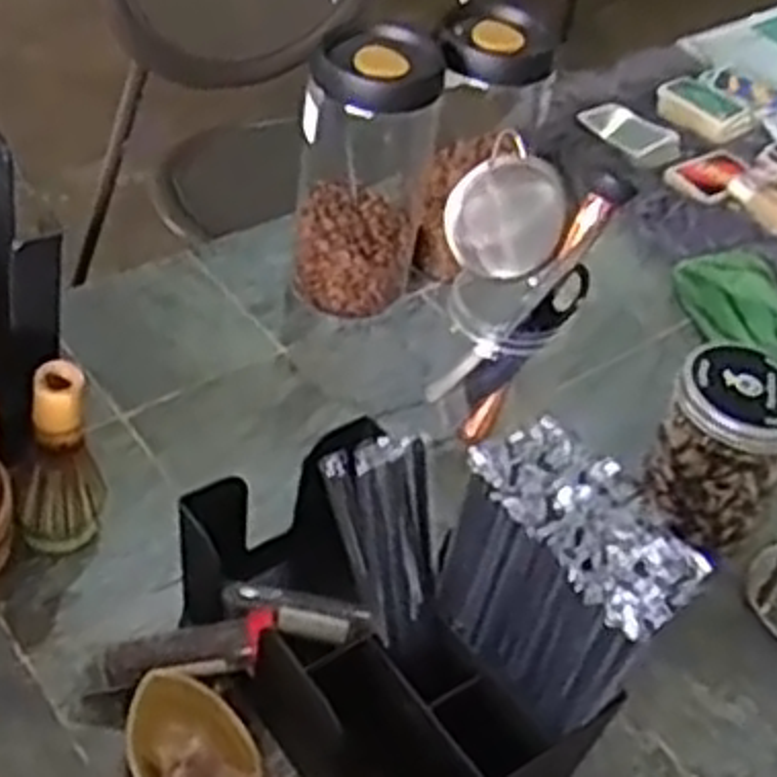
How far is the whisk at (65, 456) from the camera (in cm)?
74.8
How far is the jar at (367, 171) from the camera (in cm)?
95.8
